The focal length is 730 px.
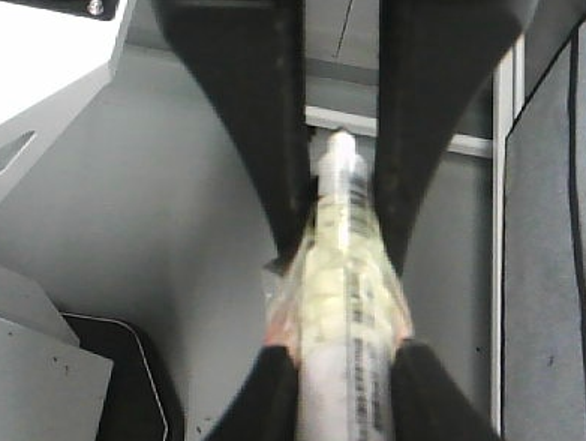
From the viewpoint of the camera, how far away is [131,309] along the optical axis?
3.643 feet

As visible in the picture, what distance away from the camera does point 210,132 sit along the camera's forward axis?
124.8cm

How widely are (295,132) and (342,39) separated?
1063mm

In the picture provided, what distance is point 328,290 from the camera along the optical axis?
0.118m

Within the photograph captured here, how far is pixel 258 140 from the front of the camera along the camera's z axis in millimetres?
131

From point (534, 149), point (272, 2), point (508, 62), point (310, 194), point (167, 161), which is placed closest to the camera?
point (272, 2)

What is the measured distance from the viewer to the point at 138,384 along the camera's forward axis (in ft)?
3.106

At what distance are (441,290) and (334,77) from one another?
0.401 meters

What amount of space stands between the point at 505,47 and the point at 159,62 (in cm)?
123.7

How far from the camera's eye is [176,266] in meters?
1.146

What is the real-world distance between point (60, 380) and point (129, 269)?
39.1 centimetres

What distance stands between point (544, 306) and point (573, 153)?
12.8 centimetres

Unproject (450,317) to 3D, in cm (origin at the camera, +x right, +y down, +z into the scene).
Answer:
(24.5, 15.1, 113.4)

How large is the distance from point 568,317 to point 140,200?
2.591ft

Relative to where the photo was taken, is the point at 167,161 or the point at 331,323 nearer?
the point at 331,323

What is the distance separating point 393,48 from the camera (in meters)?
0.119

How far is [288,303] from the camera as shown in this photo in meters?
0.125

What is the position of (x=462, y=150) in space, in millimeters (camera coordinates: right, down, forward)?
(277, -114, 1181)

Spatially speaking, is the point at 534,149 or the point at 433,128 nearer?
the point at 433,128

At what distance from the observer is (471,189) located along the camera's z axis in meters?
1.223

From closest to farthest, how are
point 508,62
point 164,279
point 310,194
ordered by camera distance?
point 310,194, point 508,62, point 164,279

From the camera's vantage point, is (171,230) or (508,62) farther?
(171,230)

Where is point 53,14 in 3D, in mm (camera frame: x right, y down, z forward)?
(-136, -117, 429)
